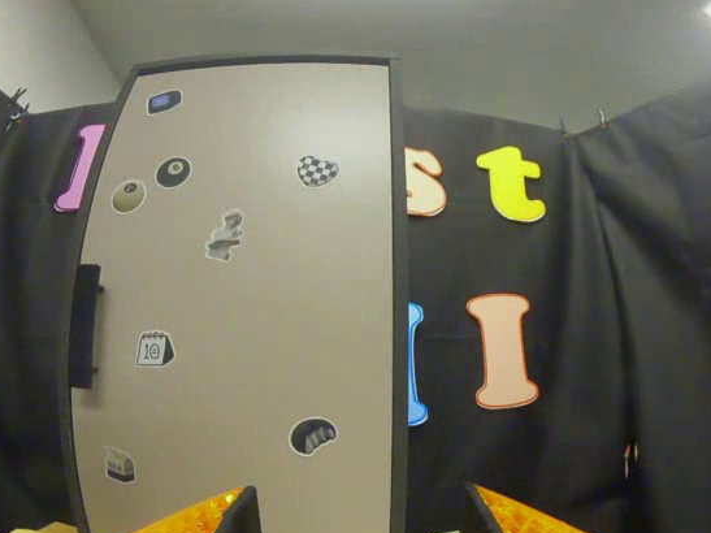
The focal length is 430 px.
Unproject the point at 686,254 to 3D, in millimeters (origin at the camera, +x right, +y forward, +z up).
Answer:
(732, 715, 62)

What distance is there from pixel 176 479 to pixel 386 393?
24.8 cm

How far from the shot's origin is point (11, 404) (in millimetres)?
750

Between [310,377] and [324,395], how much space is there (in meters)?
0.025

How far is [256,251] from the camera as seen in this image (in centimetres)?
42.5

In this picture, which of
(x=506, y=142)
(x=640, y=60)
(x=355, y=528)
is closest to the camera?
(x=355, y=528)

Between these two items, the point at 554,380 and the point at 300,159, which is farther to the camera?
the point at 554,380

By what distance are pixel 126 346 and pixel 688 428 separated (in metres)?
1.012

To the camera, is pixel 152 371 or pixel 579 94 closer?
pixel 152 371

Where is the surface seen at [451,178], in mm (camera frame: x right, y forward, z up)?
(255, 1079, 272)

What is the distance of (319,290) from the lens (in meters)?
0.414

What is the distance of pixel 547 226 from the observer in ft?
3.388

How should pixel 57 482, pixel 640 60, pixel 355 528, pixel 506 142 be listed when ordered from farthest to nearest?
pixel 640 60 > pixel 506 142 > pixel 57 482 > pixel 355 528

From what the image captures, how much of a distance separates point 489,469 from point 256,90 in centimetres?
98.8

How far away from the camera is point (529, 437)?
2.820 feet

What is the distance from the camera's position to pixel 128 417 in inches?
14.49

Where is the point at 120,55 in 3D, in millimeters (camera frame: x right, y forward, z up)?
(-1885, 2591, 2033)

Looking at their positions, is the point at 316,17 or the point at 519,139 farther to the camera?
the point at 316,17

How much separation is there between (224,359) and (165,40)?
3.251m

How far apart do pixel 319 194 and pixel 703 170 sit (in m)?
0.877

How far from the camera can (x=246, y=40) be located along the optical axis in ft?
8.398

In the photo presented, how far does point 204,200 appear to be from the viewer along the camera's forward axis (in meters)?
0.441

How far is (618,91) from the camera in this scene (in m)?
2.353
